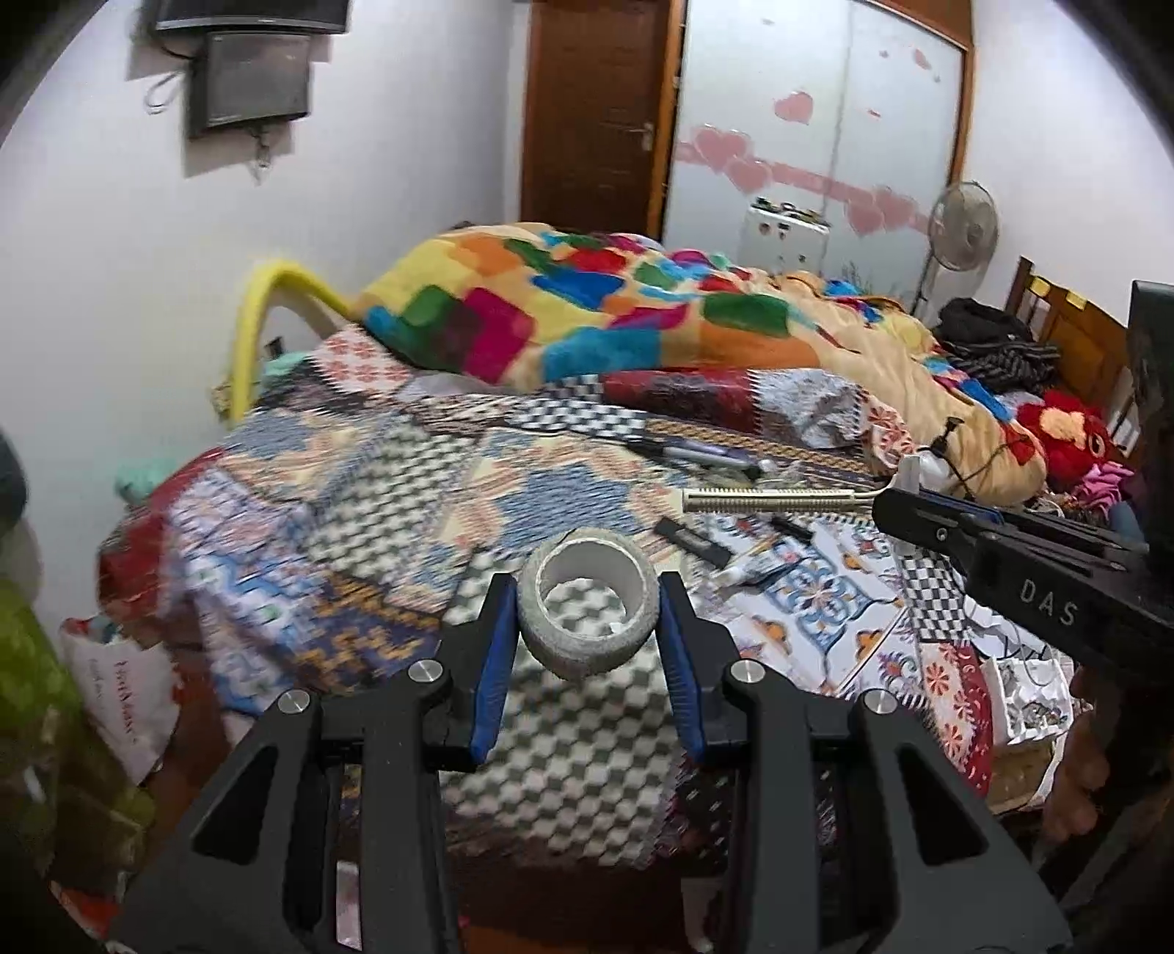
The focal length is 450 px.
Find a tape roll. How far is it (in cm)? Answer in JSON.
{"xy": [605, 558], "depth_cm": 12.2}
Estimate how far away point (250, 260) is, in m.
0.89
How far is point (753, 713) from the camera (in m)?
0.07
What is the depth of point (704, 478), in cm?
45.0
